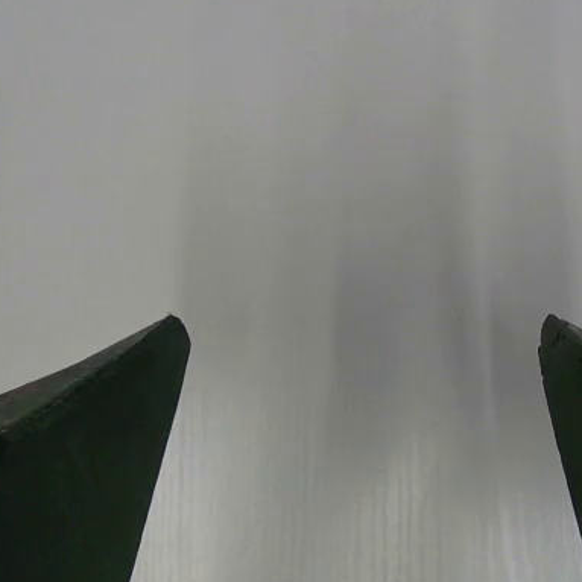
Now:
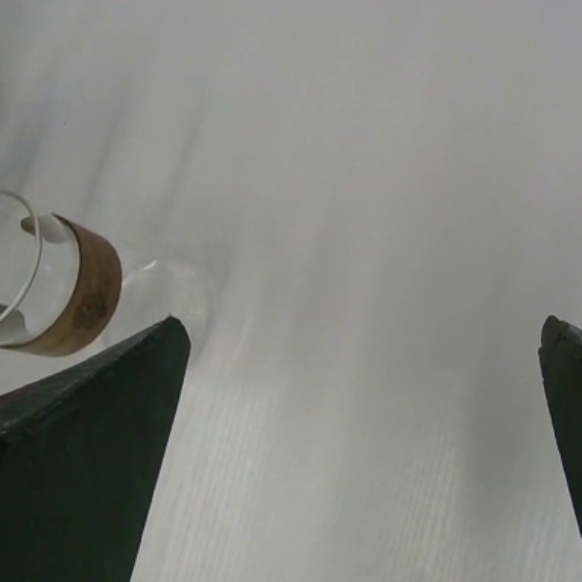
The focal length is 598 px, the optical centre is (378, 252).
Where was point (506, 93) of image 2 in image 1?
[294, 35]
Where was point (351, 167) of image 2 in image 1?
[105, 180]
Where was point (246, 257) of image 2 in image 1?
out of view
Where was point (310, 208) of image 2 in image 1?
[59, 250]
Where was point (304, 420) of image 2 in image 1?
hidden
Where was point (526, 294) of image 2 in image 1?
[368, 316]
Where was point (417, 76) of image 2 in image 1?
[172, 33]
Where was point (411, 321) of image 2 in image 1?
[220, 386]
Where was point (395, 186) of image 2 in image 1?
[168, 195]
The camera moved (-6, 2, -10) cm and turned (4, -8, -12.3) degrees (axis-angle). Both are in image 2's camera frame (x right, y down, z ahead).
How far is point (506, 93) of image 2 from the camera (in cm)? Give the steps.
In image 1: (294, 35)
Lens distortion: small
With the camera's turn undone = (294, 35) rotated by (-4, 8, 12.3) degrees = (421, 78)
Shift in x = 421 - 506 = -85 px
Pixels from centre = 421 - 378 = 43 px
Depth = (focal length × move right - pixels from centre × move ahead) / shift = (598 × (-6) - 43 × (-10)) / (-85) = (-3588 - (-430)) / (-85) = -3158 / (-85) = 37.2 cm
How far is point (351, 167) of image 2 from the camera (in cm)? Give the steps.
In image 1: (105, 180)
Lens distortion: small
With the camera's turn undone = (105, 180) rotated by (-4, 8, 12.3) degrees = (217, 180)
Shift in x = 217 - 351 = -134 px
Pixels from centre = 217 - 378 = -161 px
Depth = (focal length × move right - pixels from centre × move ahead) / shift = (598 × (-6) - (-161) × (-10)) / (-134) = (-3588 - 1610) / (-134) = -5198 / (-134) = 38.8 cm
